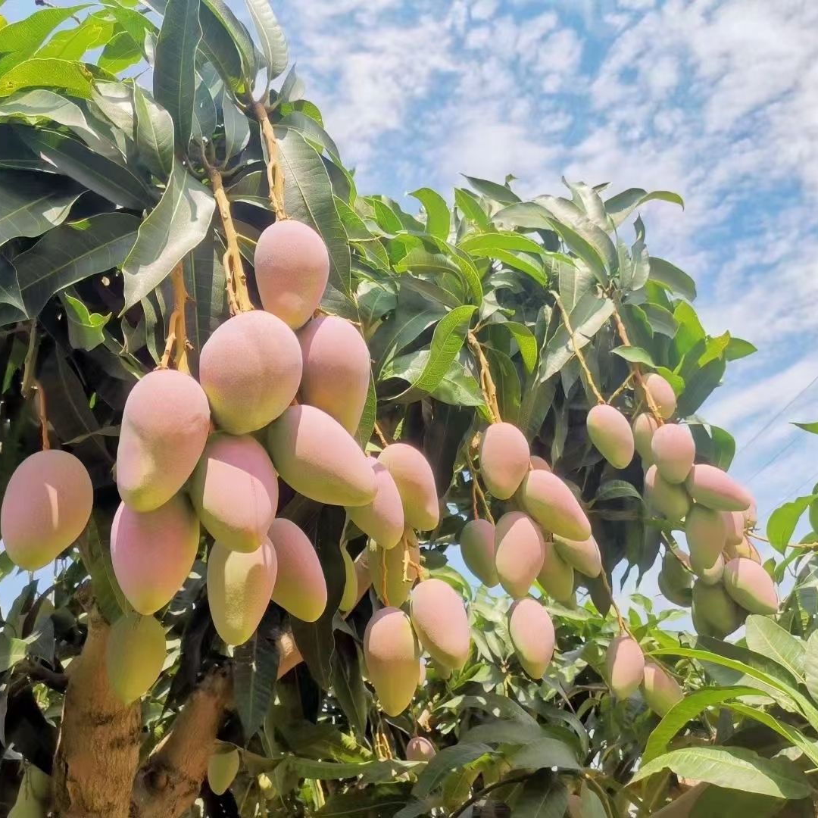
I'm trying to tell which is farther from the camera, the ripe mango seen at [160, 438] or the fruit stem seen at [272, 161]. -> Of the ripe mango seen at [160, 438] and the fruit stem seen at [272, 161], the more distant from the viewpoint is the fruit stem.
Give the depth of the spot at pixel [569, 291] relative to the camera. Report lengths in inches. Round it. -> The spot at pixel [569, 291] has a depth from the camera of 66 inches.
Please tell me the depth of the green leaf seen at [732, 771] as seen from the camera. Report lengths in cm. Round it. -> The distance between the lens and the green leaf seen at [732, 771] is 130 centimetres.
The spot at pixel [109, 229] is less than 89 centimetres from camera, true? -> no
